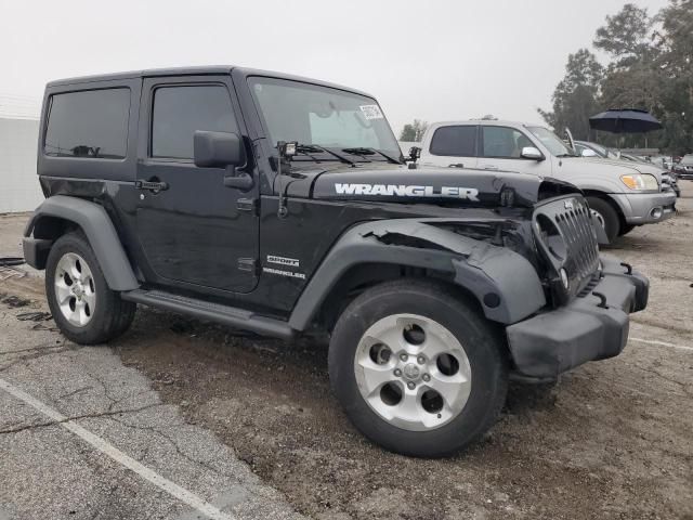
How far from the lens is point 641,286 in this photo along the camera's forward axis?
11.7 feet

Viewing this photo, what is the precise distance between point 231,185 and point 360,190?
824 millimetres

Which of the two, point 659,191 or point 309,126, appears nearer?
point 309,126

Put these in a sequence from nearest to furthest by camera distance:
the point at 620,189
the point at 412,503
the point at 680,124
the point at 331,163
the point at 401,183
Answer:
1. the point at 412,503
2. the point at 401,183
3. the point at 331,163
4. the point at 620,189
5. the point at 680,124

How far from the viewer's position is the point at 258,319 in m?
3.48

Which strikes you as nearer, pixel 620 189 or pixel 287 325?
pixel 287 325

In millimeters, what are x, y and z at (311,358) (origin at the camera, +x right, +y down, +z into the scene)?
(-247, 689, 4270)

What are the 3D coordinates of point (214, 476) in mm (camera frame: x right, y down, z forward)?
(-594, 975, 2742)

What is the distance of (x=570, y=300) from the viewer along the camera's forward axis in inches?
115

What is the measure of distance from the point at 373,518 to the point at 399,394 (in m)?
0.70

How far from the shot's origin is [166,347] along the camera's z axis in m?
4.50

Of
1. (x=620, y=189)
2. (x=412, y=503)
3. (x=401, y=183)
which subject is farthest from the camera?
(x=620, y=189)

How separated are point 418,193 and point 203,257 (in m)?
1.48

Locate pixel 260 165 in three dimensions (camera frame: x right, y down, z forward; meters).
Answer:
(-0.48, -0.53, 3.42)

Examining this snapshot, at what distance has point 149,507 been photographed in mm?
2498

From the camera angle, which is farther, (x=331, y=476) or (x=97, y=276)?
(x=97, y=276)

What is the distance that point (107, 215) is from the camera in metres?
4.24

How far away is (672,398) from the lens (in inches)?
145

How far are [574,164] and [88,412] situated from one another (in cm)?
756

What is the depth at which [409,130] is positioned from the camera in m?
29.3

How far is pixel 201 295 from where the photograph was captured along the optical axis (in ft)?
12.6

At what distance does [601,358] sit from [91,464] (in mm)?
2416

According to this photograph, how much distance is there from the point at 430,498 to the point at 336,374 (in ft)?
2.45
